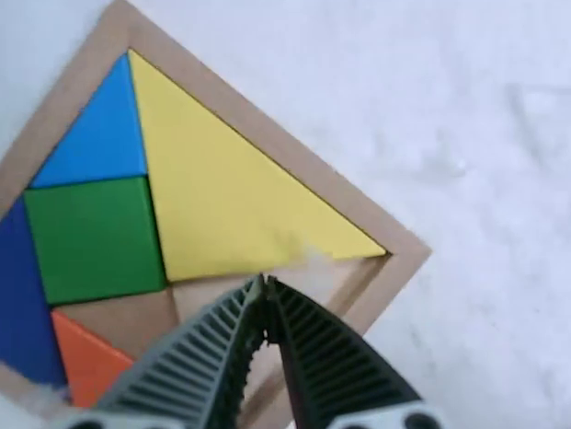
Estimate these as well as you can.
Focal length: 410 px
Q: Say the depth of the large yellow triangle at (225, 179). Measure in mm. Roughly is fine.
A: 133mm
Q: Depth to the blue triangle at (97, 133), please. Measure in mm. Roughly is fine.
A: 129mm
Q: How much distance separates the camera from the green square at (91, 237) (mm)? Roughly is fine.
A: 134mm
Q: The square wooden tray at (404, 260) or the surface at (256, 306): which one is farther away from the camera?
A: the square wooden tray at (404, 260)
